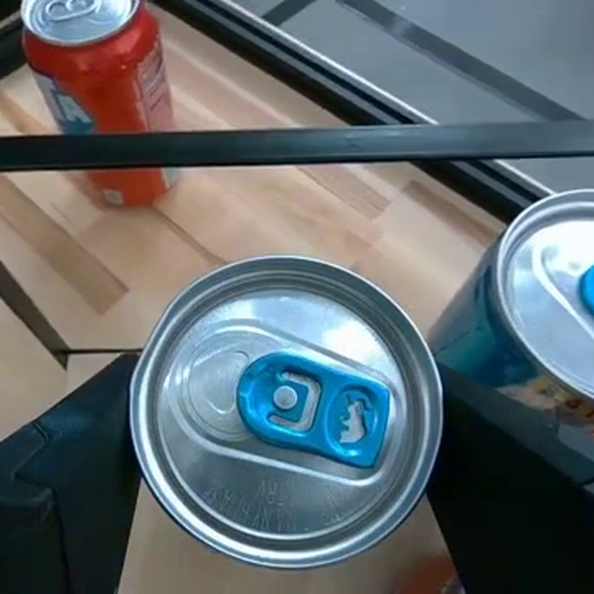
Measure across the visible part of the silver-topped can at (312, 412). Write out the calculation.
Actual size ≈ 5.0 cm
Edge pixels: (131, 412), (441, 412)
Size in pixels = 441 − 131 = 310 px
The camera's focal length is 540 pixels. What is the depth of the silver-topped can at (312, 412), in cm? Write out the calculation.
Distance from the camera = focal length × actual size / size in pixels = 540 × 5.0 / 310 = 8.7 cm
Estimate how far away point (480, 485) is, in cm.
7.6
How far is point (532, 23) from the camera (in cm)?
163.2
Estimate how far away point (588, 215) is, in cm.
11.8
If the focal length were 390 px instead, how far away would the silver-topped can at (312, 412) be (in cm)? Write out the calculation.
Distance from the camera = focal length × actual size / size in pixels = 390 × 5.0 / 310 = 6.3 cm
